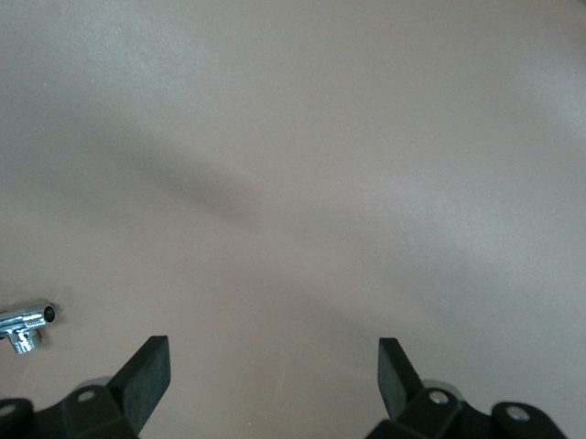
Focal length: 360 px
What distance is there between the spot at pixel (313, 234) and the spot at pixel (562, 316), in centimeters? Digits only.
26.2
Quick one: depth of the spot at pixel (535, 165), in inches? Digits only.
12.2
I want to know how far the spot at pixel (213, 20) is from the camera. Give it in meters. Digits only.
0.273
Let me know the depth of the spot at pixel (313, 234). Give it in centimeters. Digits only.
31.5
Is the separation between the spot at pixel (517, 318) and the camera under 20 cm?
No
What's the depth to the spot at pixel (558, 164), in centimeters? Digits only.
31.2
